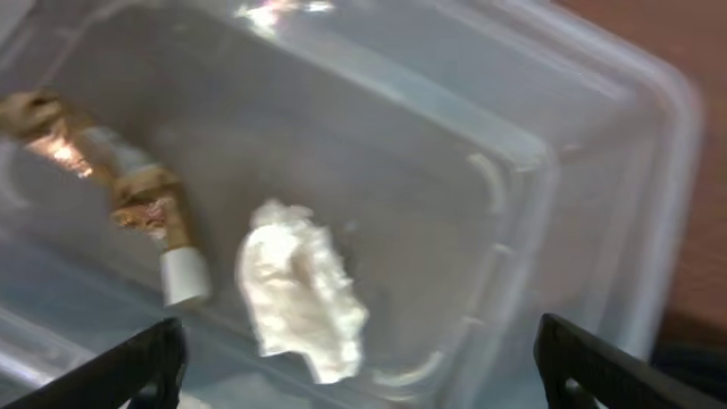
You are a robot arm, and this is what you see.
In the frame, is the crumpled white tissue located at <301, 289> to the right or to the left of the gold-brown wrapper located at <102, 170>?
right
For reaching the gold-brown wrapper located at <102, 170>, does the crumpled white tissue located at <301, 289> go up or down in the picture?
up
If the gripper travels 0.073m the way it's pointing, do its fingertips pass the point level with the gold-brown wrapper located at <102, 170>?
No
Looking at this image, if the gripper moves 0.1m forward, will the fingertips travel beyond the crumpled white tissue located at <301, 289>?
Yes
